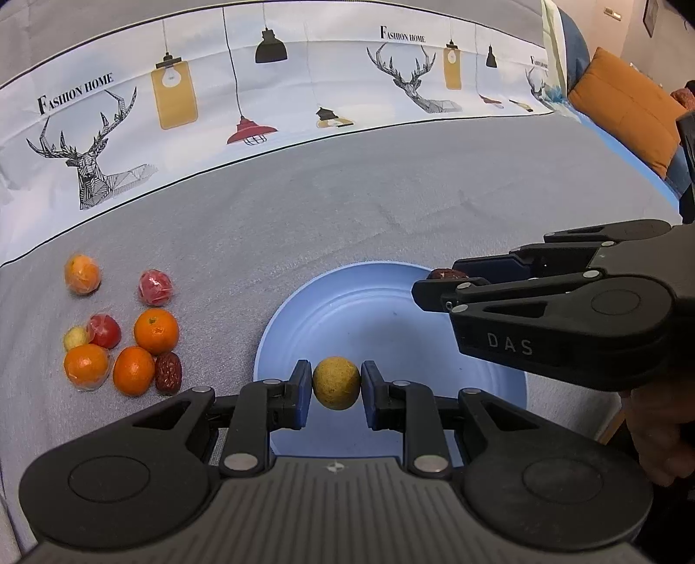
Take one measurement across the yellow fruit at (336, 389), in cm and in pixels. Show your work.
True size ~ 2.4 cm
Endpoints: (336, 356), (336, 410)
Size in the image = 410 - 356 = 54 px
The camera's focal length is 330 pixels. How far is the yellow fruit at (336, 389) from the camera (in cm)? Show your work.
Depth = focal length * true size / size in the image = 330 * 2.4 / 54 = 14.7 cm
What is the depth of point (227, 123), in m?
0.431
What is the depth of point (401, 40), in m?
0.516
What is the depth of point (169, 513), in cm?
4.1
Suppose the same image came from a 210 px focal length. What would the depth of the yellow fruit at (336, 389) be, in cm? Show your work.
Depth = focal length * true size / size in the image = 210 * 2.4 / 54 = 9.3 cm
